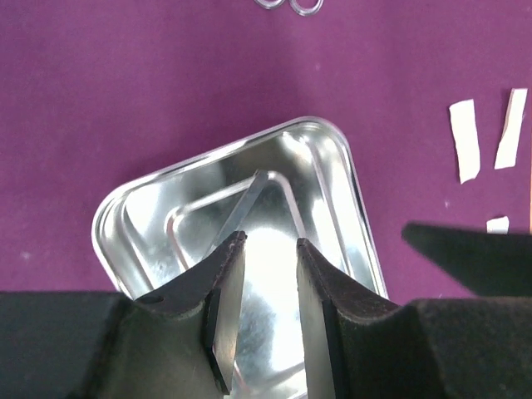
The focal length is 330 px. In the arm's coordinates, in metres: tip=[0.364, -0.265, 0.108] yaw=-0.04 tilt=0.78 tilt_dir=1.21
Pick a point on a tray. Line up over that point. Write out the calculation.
Tray: pixel (161, 222)
Going straight down, the gripper lands at: (233, 210)
Offset right in the picture: about -0.051 m
Offset up in the picture: about -0.007 m
Picture right, in the arm's axes = (cos(yaw), sin(yaw)) = (cos(-0.04), sin(-0.04)) = (0.999, -0.040)
Picture up, in the arm's axes = (-sin(yaw), cos(yaw)) = (0.040, 0.999)
Move = offset right * picture right + offset up * picture up = -0.051 * (0.999, -0.040) + (-0.007) * (0.040, 0.999) = (-0.051, -0.005) m
New position = tip + move = (0.364, -0.265) + (-0.051, -0.005) = (0.313, -0.270) m
Length of the move = sqrt((-0.051)^2 + (-0.005)^2) = 0.051 m
Already lined up (within 0.02 m)? 0.051 >= 0.02, so no
